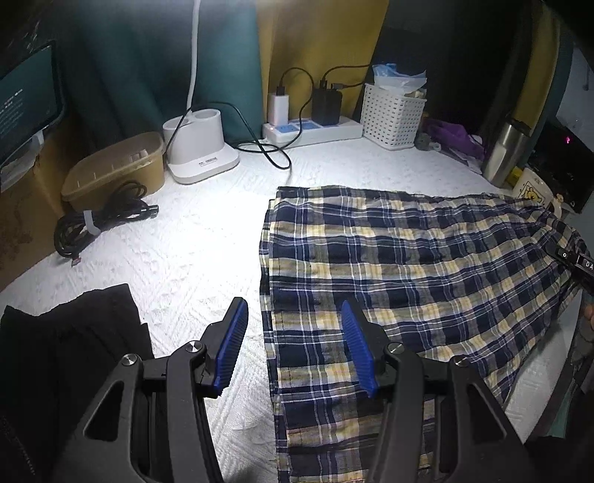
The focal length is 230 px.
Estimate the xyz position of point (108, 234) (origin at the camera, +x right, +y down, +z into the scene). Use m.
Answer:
(-0.226, -0.014, 0.209)

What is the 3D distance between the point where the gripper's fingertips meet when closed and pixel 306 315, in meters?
0.04

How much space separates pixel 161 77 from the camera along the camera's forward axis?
216 millimetres

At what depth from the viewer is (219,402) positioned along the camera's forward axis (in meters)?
0.13

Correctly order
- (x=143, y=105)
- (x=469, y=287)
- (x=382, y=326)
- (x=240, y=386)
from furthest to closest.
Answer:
(x=143, y=105)
(x=469, y=287)
(x=382, y=326)
(x=240, y=386)

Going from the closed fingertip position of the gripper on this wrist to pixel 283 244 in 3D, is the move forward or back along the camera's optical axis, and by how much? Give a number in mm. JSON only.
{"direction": "forward", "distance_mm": 65}

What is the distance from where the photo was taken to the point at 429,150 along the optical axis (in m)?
0.41

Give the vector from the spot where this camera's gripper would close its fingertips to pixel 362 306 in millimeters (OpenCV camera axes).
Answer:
(53, 13, 42)

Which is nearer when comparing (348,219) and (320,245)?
(320,245)

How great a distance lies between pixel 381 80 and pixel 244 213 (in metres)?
0.33

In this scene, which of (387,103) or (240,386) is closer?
(240,386)

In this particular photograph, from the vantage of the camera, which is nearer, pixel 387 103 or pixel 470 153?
pixel 387 103

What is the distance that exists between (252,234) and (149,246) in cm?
11.3

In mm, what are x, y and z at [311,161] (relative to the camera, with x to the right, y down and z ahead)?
(24, -130, 334)

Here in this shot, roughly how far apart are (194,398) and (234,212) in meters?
0.22

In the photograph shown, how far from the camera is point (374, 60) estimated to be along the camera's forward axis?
0.971 ft

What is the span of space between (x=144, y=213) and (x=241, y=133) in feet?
0.68

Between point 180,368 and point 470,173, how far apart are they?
55.6cm

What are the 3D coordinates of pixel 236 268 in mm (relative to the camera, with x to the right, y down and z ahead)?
(-53, 20, 201)

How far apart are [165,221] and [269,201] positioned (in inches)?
4.84

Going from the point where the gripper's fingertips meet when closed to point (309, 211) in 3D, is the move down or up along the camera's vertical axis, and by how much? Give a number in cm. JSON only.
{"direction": "up", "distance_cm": 6.8}

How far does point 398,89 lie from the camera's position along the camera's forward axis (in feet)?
0.99

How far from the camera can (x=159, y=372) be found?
63 millimetres

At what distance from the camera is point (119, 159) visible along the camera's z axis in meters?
0.22

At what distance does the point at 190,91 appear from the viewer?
0.799 ft

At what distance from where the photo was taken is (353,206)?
233 mm

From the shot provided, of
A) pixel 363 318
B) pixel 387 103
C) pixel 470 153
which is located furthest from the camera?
pixel 470 153
